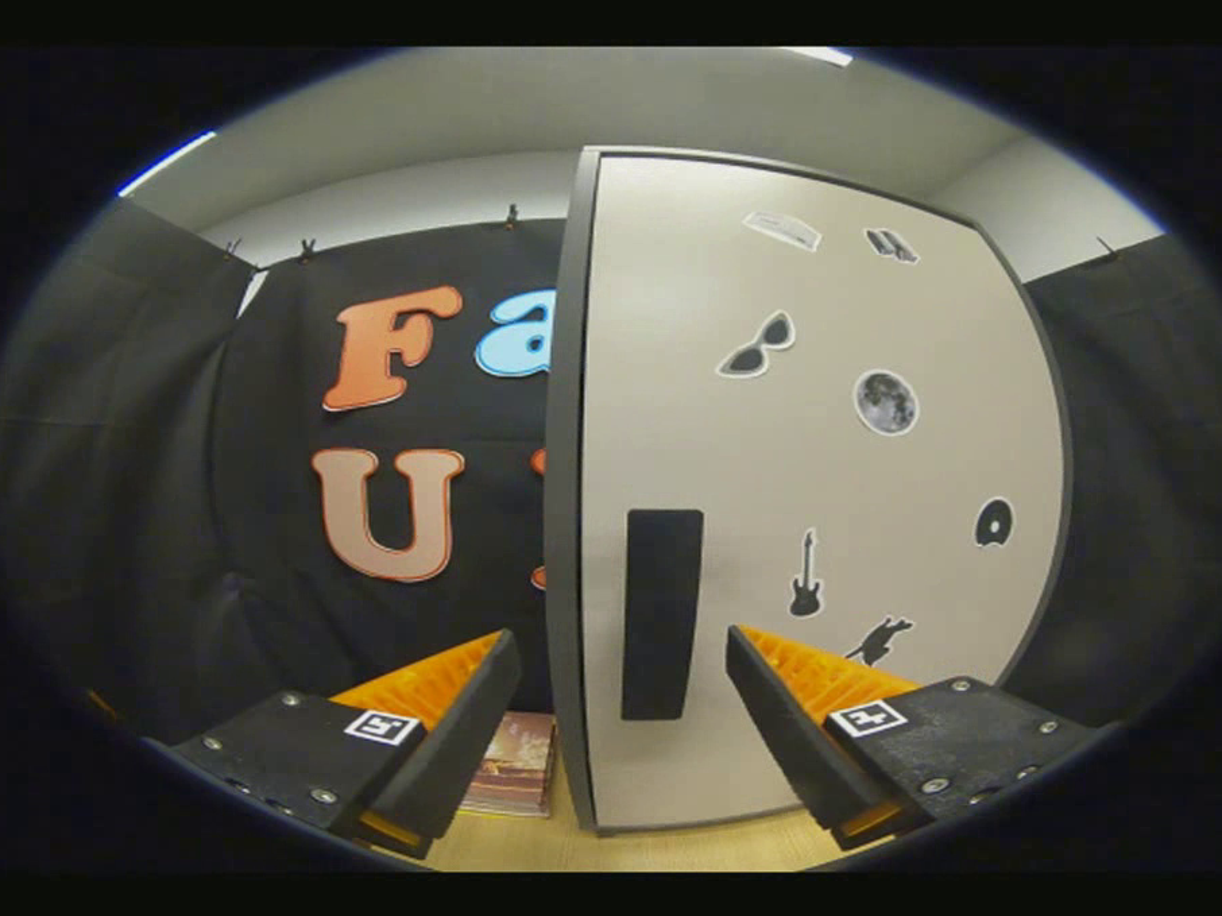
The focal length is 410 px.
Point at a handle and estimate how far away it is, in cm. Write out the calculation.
Location: (661, 611)
Edge pixels: (624, 613), (696, 615)
Span in the image = sqrt((696 - 624)^2 + (615 - 613)^2) = 72 px
Physical span: about 3.6 cm
Distance = focal length * physical span / span in the image = 410 * 3.6 / 72 = 20.5 cm
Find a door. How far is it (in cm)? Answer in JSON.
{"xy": [813, 487], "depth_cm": 20.9}
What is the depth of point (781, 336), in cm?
20.4
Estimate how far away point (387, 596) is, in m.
0.641
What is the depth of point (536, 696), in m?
0.675
